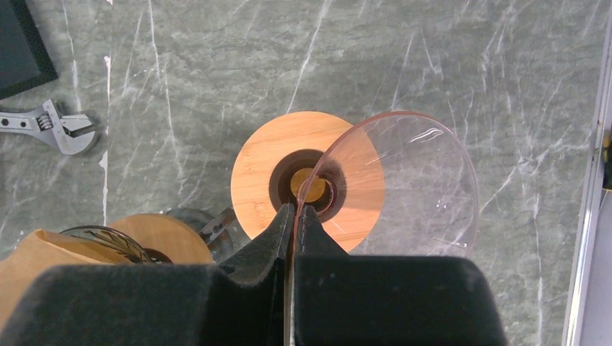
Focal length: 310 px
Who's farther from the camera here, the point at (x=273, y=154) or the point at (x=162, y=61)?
the point at (x=162, y=61)
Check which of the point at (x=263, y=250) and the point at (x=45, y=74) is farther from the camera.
the point at (x=45, y=74)
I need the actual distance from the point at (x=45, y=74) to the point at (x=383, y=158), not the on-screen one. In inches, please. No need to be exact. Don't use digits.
fifteen inches
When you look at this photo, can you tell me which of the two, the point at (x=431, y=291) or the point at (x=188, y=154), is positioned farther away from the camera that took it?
the point at (x=188, y=154)
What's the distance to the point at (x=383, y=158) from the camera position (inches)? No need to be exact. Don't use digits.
nine inches
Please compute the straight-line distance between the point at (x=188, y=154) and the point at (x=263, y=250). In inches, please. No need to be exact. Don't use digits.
thirteen inches
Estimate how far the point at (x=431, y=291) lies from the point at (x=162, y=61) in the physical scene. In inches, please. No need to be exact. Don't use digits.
sixteen inches
